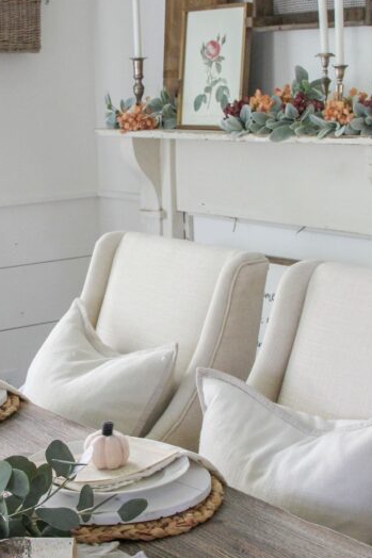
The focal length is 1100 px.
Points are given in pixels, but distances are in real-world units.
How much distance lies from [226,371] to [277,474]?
24.7 inches

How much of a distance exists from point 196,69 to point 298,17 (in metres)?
0.44

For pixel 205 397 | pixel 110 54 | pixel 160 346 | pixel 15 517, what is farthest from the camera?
pixel 110 54

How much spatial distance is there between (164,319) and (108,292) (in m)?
0.26

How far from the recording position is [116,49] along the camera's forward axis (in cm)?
420

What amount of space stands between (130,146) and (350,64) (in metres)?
0.91

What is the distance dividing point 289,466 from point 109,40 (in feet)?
8.89

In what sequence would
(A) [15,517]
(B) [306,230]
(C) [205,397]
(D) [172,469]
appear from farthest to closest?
(B) [306,230]
(C) [205,397]
(D) [172,469]
(A) [15,517]

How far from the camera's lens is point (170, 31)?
3763mm

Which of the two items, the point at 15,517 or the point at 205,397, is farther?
the point at 205,397

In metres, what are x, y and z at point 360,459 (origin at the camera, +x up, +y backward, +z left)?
(-0.29, -1.81, -0.28)

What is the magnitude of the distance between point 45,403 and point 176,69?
1645 mm

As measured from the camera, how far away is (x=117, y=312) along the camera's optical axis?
2775mm

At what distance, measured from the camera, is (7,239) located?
4.21 m

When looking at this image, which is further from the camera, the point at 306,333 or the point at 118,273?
the point at 118,273

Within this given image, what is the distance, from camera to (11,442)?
6.65 ft

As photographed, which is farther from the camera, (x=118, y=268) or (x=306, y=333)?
(x=118, y=268)

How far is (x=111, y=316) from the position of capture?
2.79 meters

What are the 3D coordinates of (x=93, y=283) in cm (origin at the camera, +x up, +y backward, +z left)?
(-1, -288, 24)

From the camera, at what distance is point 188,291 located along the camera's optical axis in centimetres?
261

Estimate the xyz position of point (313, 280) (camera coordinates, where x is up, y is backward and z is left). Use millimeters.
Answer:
(-3, -2266, -261)

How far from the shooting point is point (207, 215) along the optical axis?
3.70m

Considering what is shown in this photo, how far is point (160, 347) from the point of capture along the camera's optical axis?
7.92 feet
